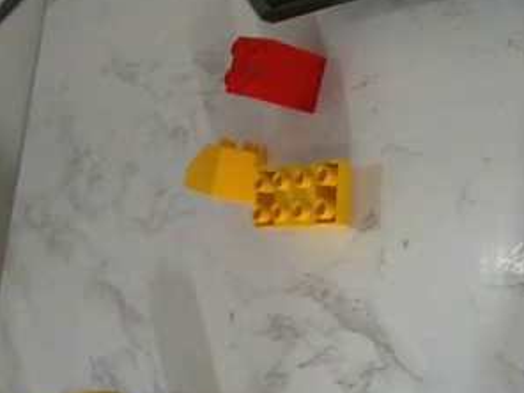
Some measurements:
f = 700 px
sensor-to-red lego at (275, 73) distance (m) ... 0.357
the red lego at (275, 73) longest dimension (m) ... 0.050
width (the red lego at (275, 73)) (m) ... 0.032
